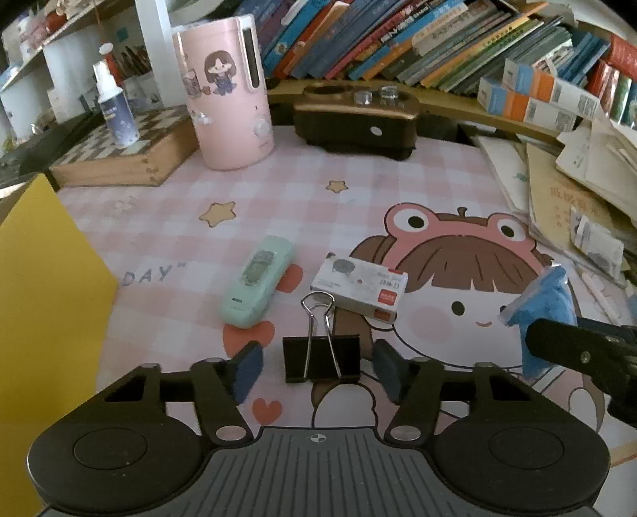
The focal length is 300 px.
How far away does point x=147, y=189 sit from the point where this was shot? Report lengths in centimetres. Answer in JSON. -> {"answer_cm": 29.6}
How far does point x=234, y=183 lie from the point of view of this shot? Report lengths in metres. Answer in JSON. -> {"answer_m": 0.283}
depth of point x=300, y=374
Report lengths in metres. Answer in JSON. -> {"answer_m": 0.155}
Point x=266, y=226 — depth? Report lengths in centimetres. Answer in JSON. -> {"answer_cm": 24.0}
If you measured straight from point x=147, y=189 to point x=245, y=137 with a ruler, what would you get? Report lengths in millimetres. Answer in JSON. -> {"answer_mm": 135}
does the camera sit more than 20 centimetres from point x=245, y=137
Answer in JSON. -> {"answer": true}
